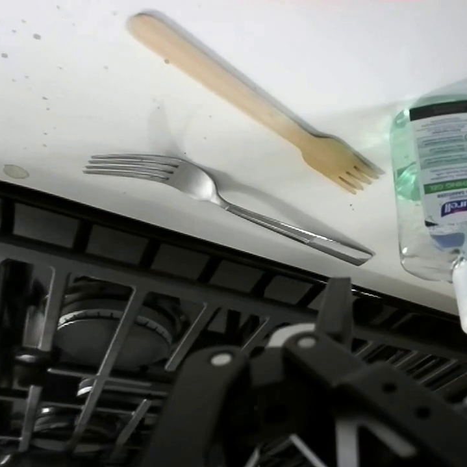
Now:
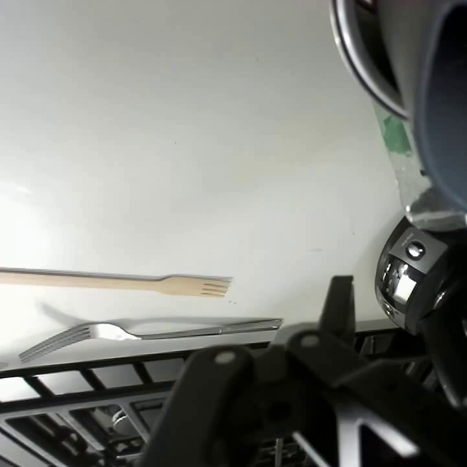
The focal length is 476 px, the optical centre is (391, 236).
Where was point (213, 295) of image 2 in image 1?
[347, 186]
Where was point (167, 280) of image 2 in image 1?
[322, 141]
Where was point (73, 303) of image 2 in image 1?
[195, 119]
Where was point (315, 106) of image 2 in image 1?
out of view
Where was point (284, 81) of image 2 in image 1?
out of view
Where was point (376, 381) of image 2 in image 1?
on the gripper
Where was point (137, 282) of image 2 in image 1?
[291, 126]
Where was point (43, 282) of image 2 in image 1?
[195, 68]
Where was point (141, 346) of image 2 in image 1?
[206, 223]
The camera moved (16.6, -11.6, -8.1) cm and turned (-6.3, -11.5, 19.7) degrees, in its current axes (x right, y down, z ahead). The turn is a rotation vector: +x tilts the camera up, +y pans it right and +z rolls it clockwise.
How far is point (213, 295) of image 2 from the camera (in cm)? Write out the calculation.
Match in image 1: (347, 186)
Lens distortion: small
With the camera's turn undone = (347, 186) rotated by (6.3, 11.5, -19.7) degrees = (418, 135)
Disparity in x = 418 - 213 = 205 px
Pixels from centre = 418 - 391 = 27 px
Depth = (focal length * move right - pixels from centre * move ahead) / disparity = (476 * 16.6 - 27 * (-8.1)) / 205 = (7901.6 - (-218.7)) / 205 = 8120.3 / 205 = 39.6 cm
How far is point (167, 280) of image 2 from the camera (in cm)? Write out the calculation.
Match in image 1: (322, 141)
Lens distortion: small
With the camera's turn undone = (322, 141) rotated by (6.3, 11.5, -19.7) degrees = (378, 101)
Disparity in x = 378 - 167 = 211 px
Pixels from centre = 378 - 391 = -13 px
Depth = (focal length * move right - pixels from centre * move ahead) / disparity = (476 * 16.6 - (-13) * (-8.1)) / 211 = (7901.6 - 105.3) / 211 = 7796.3 / 211 = 36.9 cm
